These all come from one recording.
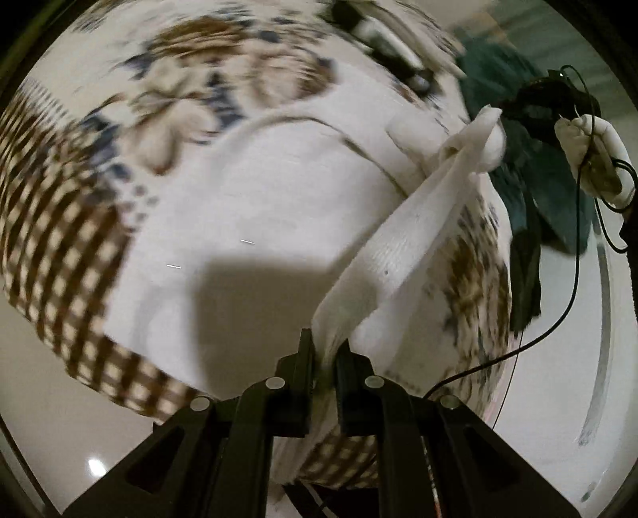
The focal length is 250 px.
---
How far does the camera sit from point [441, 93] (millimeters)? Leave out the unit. 440
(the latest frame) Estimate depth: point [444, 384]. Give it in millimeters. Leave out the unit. 305
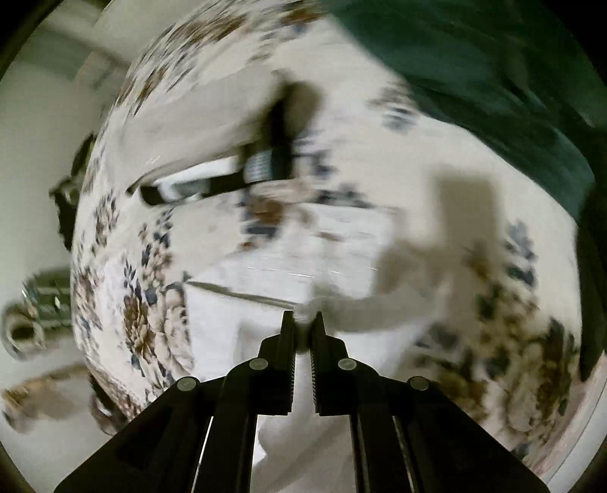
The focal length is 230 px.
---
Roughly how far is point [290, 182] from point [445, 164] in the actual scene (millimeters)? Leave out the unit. 166
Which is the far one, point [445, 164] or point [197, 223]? point [197, 223]
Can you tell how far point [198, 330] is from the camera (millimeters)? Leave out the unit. 277
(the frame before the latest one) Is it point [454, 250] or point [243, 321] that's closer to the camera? point [243, 321]
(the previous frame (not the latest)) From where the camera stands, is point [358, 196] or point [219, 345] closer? point [219, 345]
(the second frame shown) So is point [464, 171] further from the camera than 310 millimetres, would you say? no
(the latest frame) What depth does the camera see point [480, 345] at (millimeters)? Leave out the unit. 164
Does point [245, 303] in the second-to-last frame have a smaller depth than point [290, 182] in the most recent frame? yes
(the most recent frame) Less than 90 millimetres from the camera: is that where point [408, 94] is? no
